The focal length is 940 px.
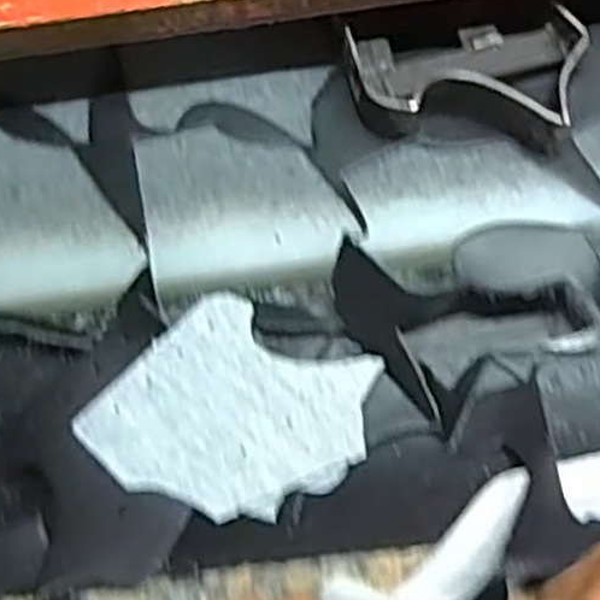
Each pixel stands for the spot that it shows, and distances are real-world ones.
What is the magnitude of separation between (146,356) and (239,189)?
0.094m

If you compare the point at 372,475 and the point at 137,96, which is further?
the point at 137,96

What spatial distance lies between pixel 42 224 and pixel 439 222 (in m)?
0.195

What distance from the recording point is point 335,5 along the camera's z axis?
0.439 meters

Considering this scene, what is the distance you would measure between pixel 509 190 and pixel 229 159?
0.459ft

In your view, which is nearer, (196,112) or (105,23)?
(105,23)

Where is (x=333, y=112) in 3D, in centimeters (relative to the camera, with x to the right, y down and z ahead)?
(1.7, -9.5, 48.0)

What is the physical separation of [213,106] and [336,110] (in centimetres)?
6.3

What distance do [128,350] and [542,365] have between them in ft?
0.673

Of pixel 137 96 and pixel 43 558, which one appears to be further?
pixel 137 96

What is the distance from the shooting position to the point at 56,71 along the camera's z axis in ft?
1.571

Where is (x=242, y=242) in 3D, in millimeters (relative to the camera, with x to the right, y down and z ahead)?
(-28, -28, 461)

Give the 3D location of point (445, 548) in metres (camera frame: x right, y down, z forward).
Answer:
(0.065, 0.112, 0.418)

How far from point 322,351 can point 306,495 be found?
0.075 m

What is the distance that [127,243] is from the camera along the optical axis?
18.16 inches

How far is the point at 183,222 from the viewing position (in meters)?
0.465

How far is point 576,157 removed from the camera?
1.522 ft

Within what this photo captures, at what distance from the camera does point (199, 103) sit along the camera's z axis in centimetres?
48.9

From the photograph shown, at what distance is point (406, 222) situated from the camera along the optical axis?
1.494 feet

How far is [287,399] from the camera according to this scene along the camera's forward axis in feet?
1.503

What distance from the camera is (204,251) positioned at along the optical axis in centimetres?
46.1
